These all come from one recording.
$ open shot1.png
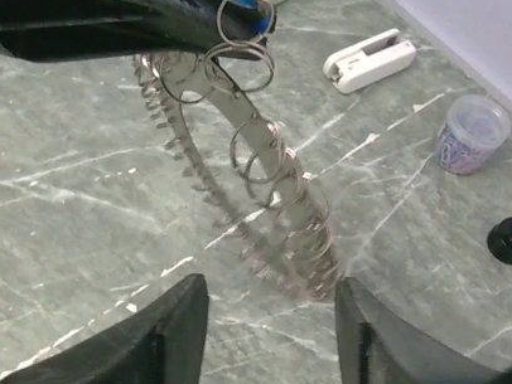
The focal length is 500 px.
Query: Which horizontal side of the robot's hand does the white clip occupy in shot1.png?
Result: right
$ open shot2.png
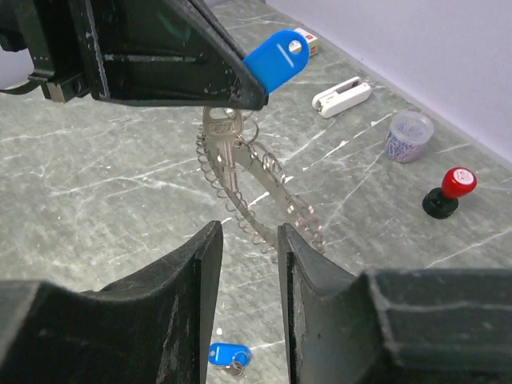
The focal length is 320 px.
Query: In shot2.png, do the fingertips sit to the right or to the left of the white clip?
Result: left
